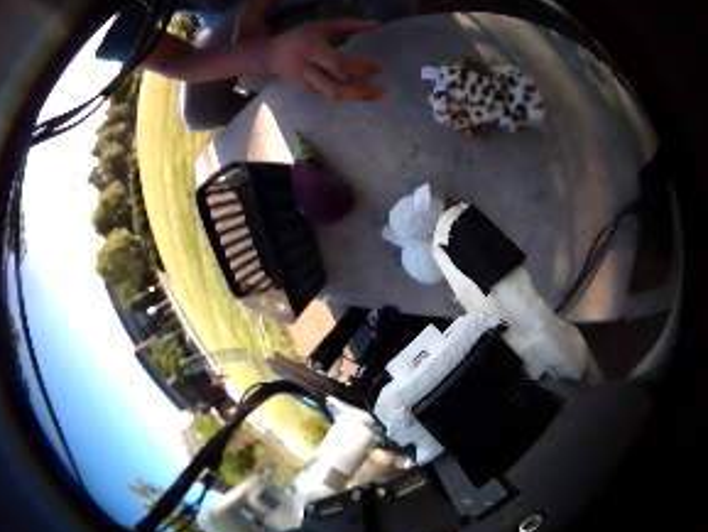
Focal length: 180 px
Query: Compute the depth of pixel 290,246 in camera coordinates. (in m)
Result: Approx. 0.348 m
Query: Let me know the depth of pixel 493,145. (in m)
Result: Approx. 0.199 m
Query: Work out how far pixel 319,310 is from pixel 444,182. (in m)
Result: Approx. 1.346 m
Query: Distance of pixel 390,123 from the lens (m)?
Result: Approx. 0.253 m
